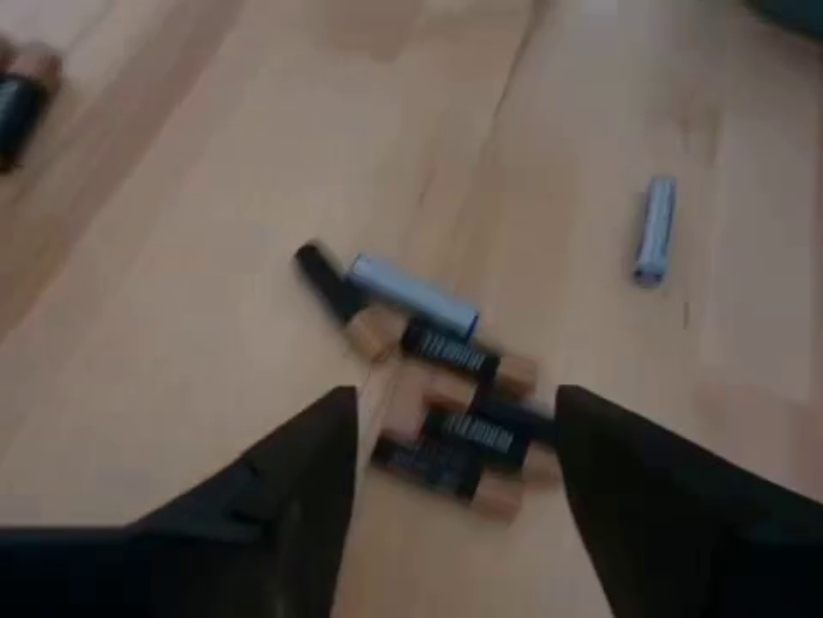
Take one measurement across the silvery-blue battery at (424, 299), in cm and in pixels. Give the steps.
Actual size ≈ 4.2 cm
Edge pixels: (351, 264), (475, 324)
Size in pixels = √((475 − 351)² + (324 − 264)²) = 138 px
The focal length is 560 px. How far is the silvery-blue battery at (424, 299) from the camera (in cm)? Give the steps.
Distance = focal length × actual size ÷ size in pixels = 560 × 4.2 ÷ 138 = 17.0 cm
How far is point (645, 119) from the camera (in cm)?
23.0
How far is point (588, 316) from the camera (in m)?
0.186
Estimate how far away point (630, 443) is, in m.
0.077
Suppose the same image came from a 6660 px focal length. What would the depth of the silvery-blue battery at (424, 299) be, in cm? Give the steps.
Distance = focal length × actual size ÷ size in pixels = 6660 × 4.2 ÷ 138 = 202.7 cm
